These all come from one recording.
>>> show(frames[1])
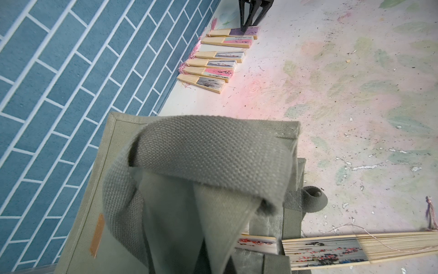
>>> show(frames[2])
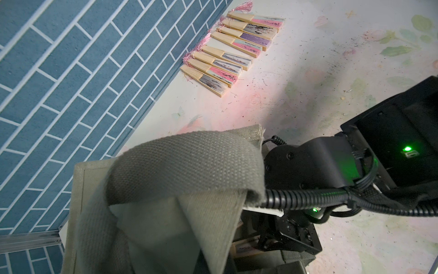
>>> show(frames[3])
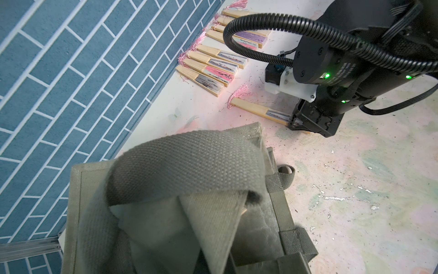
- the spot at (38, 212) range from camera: 45.5cm
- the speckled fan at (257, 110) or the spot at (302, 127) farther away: the speckled fan at (257, 110)
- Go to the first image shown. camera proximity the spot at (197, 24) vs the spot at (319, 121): the spot at (319, 121)
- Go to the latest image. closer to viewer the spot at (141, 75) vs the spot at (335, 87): the spot at (335, 87)
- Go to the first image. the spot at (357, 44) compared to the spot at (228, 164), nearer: the spot at (228, 164)
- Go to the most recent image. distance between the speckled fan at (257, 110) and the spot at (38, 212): 69.3cm
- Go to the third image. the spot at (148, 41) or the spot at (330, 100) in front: the spot at (330, 100)
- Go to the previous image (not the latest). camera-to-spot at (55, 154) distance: 42.7cm
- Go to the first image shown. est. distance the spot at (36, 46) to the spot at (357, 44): 67.8cm
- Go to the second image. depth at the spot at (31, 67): 32.2cm
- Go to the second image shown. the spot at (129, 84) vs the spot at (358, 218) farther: the spot at (129, 84)
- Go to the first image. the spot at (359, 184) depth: 25.7cm
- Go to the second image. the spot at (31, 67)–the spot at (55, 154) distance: 21.3cm
